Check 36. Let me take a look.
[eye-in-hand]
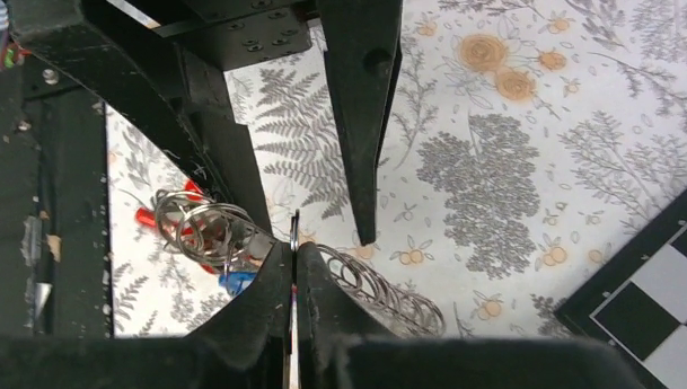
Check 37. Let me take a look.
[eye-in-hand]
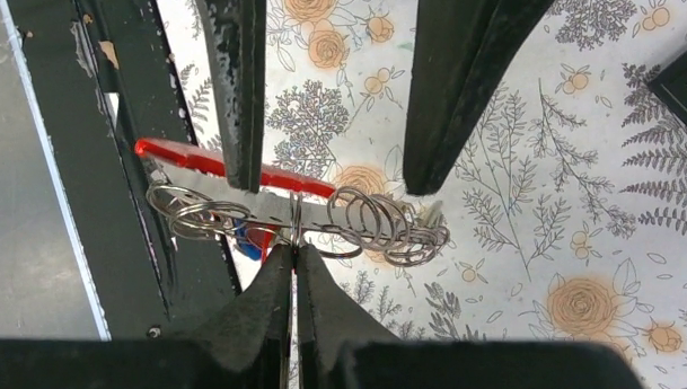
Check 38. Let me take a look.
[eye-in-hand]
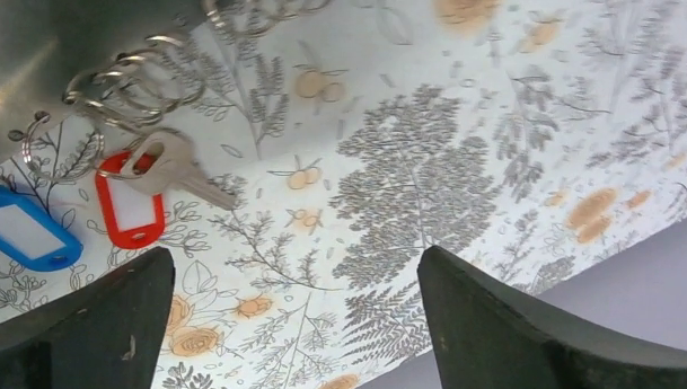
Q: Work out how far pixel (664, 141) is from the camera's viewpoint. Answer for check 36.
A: about 37.8 centimeters
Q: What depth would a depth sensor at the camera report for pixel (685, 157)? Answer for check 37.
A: about 33.5 centimeters
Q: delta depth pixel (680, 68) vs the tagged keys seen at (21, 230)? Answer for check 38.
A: about 11.8 centimeters
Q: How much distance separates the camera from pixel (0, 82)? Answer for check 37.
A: about 37.8 centimeters
